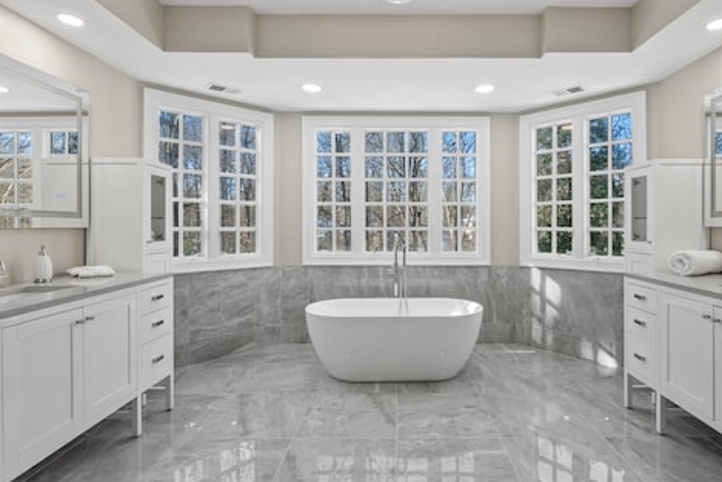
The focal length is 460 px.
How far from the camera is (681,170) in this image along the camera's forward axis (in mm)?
2996

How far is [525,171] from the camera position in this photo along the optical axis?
15.3 ft

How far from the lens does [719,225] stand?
2866 millimetres

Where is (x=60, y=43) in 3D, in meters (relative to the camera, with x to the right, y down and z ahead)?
(-1.94, -1.29, 3.11)

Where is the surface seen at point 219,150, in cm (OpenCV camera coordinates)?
(-136, -89, 454)

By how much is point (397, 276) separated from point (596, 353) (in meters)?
2.01

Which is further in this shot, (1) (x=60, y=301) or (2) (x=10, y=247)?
(2) (x=10, y=247)

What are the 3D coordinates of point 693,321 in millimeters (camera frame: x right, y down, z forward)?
(1796, 432, 2320)

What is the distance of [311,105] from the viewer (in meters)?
4.62

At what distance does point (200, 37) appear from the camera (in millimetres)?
3254

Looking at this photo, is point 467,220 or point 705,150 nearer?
point 705,150

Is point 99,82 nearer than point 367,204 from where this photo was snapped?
Yes

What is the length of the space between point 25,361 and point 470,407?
8.11 feet

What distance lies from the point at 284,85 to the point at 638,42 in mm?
2766

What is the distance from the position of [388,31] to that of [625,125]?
7.77 feet

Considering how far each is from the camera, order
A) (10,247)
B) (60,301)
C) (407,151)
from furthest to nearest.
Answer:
(407,151)
(10,247)
(60,301)

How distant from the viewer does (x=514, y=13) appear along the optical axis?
3.15m

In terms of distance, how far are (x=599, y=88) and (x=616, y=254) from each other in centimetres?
151

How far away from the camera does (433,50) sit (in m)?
3.22

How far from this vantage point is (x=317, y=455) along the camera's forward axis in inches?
99.5

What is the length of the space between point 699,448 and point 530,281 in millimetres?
2327

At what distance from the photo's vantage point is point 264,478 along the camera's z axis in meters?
2.32

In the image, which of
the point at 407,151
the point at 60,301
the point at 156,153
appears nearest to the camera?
the point at 60,301
